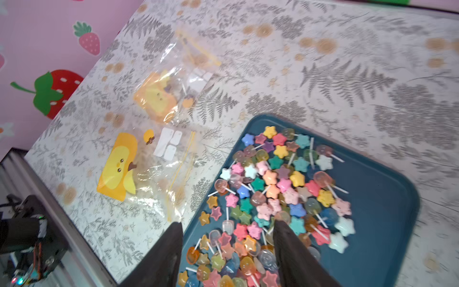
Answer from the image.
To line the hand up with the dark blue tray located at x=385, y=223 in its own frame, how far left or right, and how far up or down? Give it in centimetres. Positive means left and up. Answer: -22.4, -11.2
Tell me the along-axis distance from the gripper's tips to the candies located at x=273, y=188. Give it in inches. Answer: 5.7
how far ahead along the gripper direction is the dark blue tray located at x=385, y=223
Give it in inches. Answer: 3.7
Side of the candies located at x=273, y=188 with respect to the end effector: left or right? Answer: right
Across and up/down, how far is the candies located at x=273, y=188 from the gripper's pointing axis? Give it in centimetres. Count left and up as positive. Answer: -7.5, -9.8
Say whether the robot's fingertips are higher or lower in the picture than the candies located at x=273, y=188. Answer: lower
